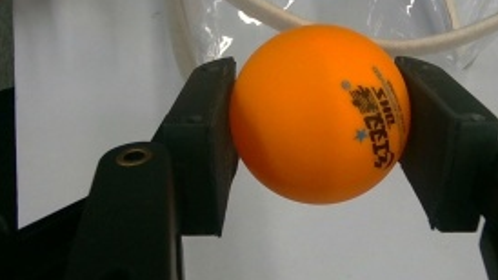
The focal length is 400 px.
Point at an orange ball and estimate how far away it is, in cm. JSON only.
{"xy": [320, 104], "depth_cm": 8.5}
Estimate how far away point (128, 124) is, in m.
0.331
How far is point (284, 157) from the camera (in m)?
0.087
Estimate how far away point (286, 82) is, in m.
0.088
